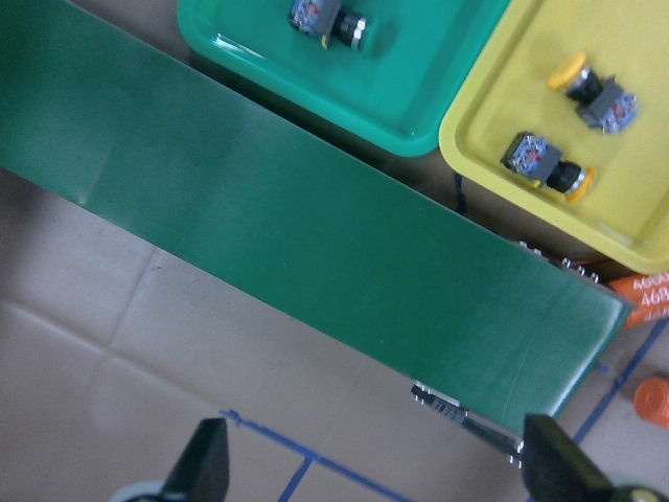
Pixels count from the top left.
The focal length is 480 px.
Would you say the orange cylinder located at (x=651, y=396) is less than 18 cm from the gripper's fingertips? No
